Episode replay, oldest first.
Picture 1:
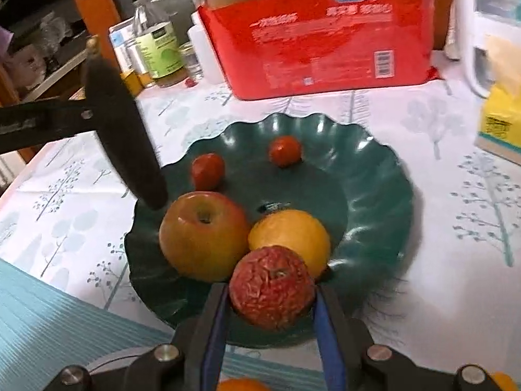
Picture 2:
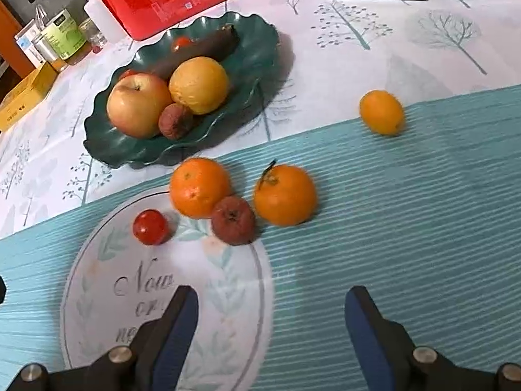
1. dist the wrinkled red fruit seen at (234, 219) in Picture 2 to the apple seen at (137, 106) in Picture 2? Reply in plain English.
The straight-line distance between the wrinkled red fruit seen at (234, 219) in Picture 2 and the apple seen at (137, 106) in Picture 2 is 14.8 cm.
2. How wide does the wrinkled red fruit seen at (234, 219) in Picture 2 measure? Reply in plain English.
The estimated width of the wrinkled red fruit seen at (234, 219) in Picture 2 is 2.9 cm.
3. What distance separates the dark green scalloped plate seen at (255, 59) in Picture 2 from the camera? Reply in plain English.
From where the picture was taken, the dark green scalloped plate seen at (255, 59) in Picture 2 is about 30.1 cm away.
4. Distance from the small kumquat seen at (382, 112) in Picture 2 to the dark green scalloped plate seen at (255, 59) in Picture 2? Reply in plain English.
The direct distance between the dark green scalloped plate seen at (255, 59) in Picture 2 and the small kumquat seen at (382, 112) in Picture 2 works out to 16.0 cm.
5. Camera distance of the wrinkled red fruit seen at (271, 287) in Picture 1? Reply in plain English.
Looking through the camera, the wrinkled red fruit seen at (271, 287) in Picture 1 is about 10.3 cm away.
